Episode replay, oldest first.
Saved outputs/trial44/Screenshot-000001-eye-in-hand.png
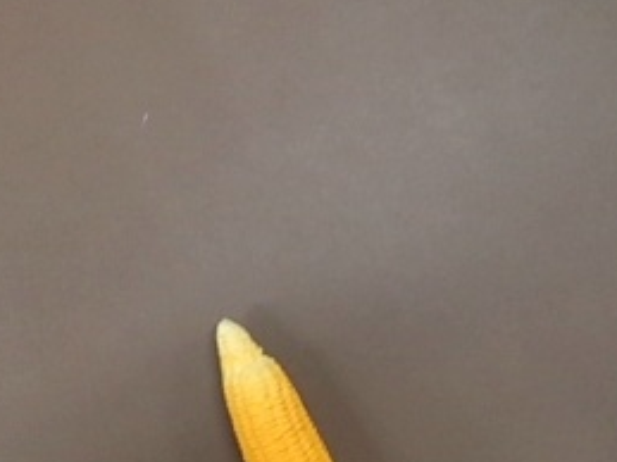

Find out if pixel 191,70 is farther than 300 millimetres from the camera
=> yes
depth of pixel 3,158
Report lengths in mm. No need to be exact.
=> 552 millimetres
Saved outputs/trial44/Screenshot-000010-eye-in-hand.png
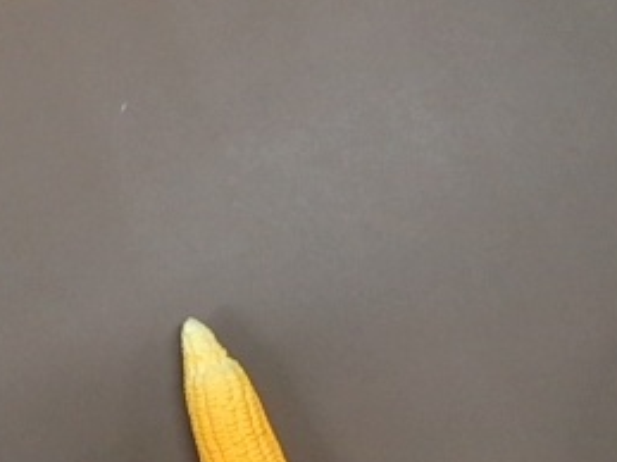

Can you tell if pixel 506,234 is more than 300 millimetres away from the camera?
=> yes
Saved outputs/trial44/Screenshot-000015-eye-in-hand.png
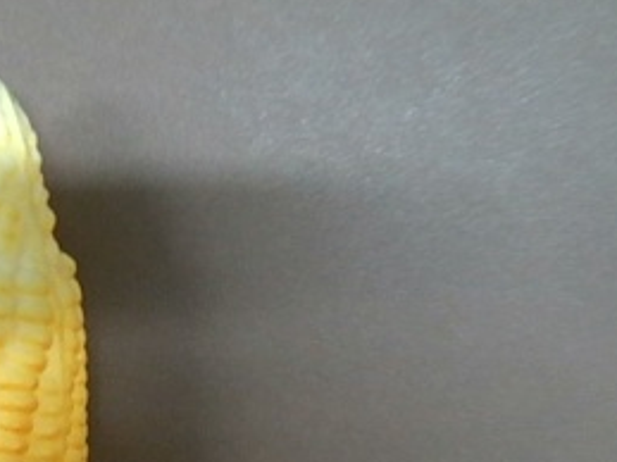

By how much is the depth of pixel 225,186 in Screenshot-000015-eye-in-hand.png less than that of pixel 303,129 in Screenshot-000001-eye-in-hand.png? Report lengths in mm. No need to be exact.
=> 374 millimetres
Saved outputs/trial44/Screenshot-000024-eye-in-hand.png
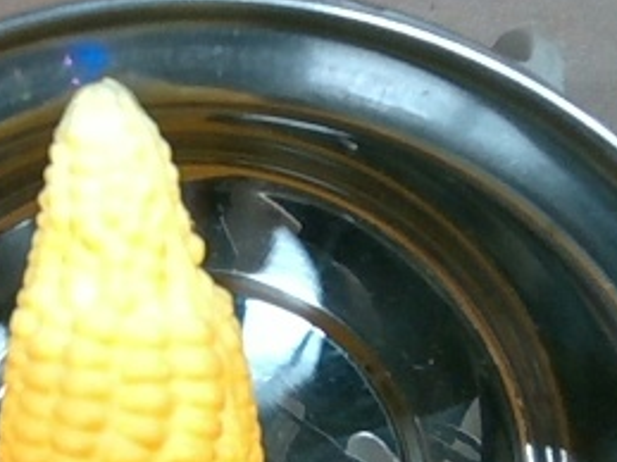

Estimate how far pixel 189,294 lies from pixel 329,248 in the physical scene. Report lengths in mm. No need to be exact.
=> 92 millimetres
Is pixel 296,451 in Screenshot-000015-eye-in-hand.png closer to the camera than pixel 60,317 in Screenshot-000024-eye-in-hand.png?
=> no
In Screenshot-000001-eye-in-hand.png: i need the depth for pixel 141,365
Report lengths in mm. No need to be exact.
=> 551 millimetres
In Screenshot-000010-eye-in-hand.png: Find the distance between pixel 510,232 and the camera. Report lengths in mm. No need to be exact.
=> 564 millimetres
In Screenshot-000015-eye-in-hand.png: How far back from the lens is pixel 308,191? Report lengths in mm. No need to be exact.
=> 185 millimetres
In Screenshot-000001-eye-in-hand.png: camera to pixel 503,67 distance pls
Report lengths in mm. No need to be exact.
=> 560 millimetres
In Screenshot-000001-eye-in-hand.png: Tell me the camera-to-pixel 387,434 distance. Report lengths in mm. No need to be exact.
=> 553 millimetres
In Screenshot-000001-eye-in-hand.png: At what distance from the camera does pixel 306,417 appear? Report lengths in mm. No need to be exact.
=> 525 millimetres
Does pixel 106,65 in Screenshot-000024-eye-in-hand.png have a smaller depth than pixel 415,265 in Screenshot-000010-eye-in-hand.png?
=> yes
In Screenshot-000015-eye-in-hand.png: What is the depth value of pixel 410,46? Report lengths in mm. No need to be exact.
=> 185 millimetres
